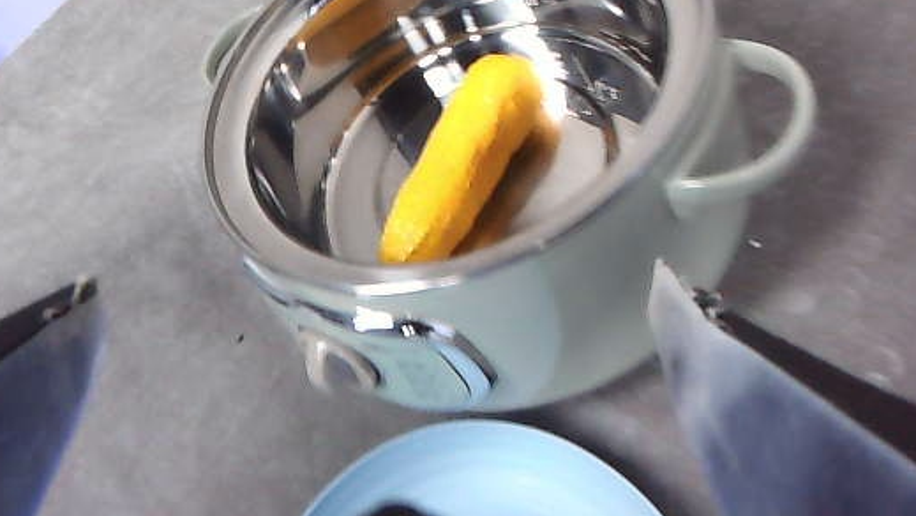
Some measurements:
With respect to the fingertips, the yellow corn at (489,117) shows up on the right side of the frame.
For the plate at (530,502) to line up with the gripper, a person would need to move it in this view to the left.
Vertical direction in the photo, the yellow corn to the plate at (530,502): down.
